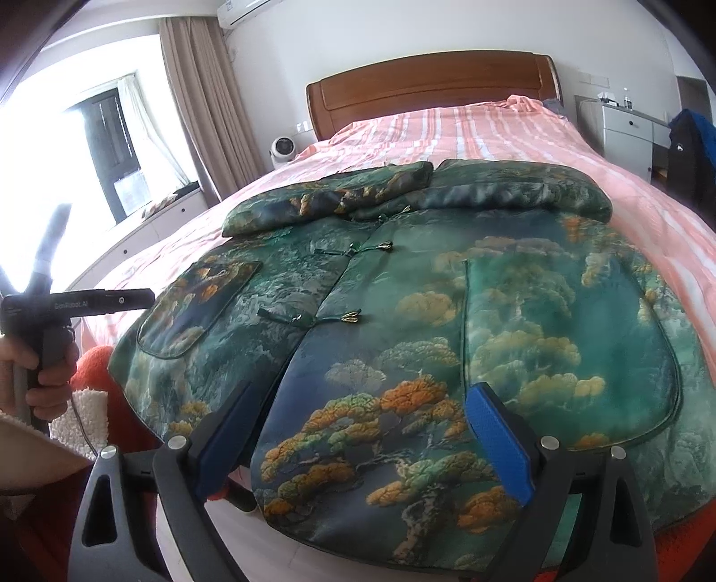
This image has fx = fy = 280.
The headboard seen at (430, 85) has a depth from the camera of 1299 mm.
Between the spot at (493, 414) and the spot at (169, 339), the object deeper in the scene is the spot at (169, 339).
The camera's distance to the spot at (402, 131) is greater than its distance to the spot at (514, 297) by 1104 mm.
